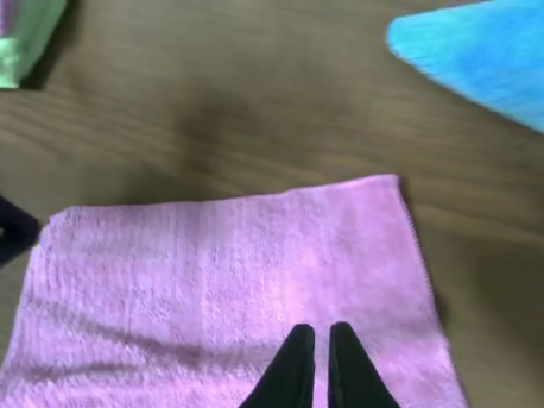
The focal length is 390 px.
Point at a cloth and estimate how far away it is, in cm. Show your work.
Location: (171, 290)
Edges: (20, 301), (432, 301)
Size in pixels = 432 − 20 = 412 px
Real size ≈ 31.0 cm
Depth = focal length × real size / size in pixels = 390 × 31.0 / 412 = 29.3 cm
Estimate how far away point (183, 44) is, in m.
0.38
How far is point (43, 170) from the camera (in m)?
0.34
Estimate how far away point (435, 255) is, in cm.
28.8
